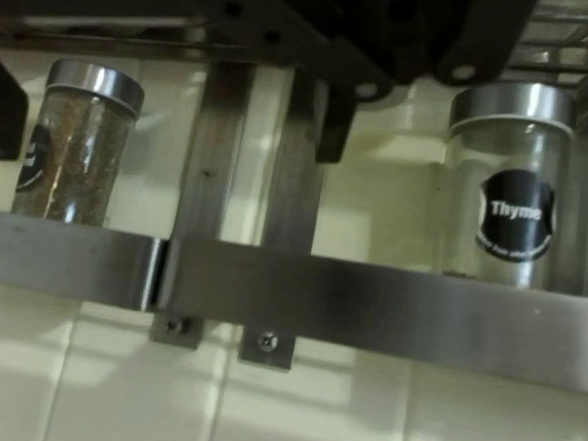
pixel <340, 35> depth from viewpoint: 9.5 centimeters
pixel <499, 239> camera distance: 18.5 centimeters
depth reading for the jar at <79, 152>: 23.3 centimeters
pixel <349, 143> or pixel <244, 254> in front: pixel <244, 254>
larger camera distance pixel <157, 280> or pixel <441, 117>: pixel <441, 117>
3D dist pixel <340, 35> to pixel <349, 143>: 16.4 centimeters
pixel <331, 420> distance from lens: 24.0 centimeters
